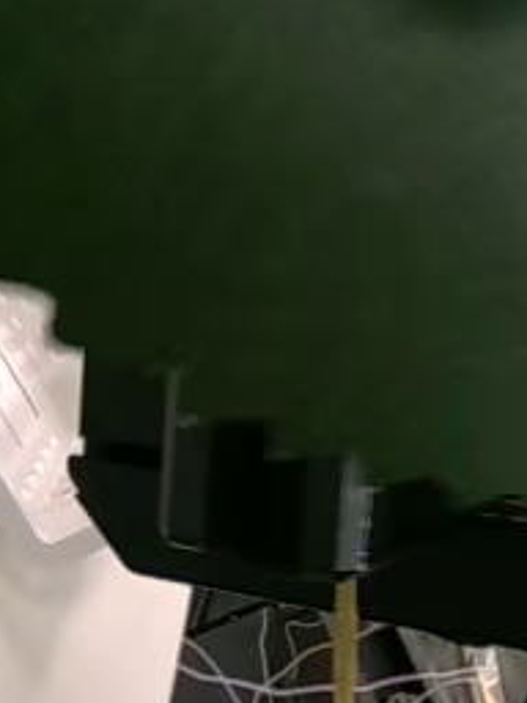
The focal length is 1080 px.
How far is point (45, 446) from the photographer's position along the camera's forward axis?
83.3 cm

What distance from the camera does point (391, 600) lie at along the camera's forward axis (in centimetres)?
16.4

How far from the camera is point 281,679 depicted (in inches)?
143.61

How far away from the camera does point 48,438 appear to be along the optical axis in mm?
841

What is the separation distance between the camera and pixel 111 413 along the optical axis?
18.1cm

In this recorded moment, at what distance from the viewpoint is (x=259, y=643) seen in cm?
367.6

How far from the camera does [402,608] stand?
16.4cm

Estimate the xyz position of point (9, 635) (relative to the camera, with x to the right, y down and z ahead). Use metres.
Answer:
(-0.161, 0.181, 0.671)

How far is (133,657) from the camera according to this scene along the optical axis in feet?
2.749

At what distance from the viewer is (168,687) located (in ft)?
2.871

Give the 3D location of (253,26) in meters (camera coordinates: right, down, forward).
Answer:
(-0.001, -0.021, 0.070)
